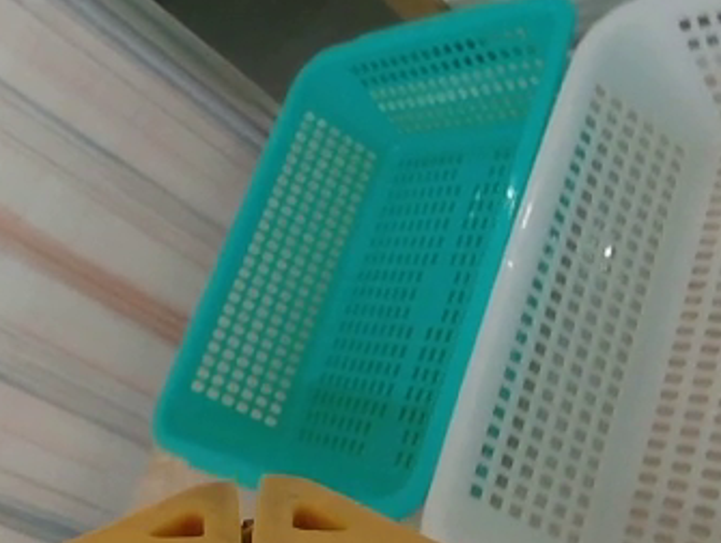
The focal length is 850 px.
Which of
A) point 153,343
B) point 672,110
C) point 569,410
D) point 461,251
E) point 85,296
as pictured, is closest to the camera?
point 569,410

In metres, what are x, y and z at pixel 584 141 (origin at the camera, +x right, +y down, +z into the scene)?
(0.128, -0.076, 0.507)

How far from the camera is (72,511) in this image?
0.804 meters

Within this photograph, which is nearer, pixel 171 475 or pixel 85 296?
pixel 171 475

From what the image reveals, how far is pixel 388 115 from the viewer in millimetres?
729

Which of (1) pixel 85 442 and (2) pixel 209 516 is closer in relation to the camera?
(2) pixel 209 516

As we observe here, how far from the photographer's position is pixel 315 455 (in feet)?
2.081

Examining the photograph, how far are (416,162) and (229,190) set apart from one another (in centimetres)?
27.3

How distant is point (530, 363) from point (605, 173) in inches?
4.93

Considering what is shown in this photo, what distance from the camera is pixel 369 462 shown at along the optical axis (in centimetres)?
60.9

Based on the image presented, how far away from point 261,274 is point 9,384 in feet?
0.905

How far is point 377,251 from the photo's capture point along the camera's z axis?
2.313 ft

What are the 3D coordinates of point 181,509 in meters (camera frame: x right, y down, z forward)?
(-0.018, 0.023, 0.084)

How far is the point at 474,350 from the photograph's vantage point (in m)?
0.460

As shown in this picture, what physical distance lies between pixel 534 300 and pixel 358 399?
0.693 feet

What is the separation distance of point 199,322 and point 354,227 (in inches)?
6.41

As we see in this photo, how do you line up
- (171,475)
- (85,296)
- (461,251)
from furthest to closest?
1. (85,296)
2. (171,475)
3. (461,251)

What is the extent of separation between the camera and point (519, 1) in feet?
1.876

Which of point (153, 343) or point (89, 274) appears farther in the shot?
point (153, 343)

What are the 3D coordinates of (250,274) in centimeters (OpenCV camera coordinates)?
(-8.8, 0.2, 67.0)

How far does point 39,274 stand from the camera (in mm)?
771

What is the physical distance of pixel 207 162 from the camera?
89.7 centimetres

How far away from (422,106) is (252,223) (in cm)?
16.9
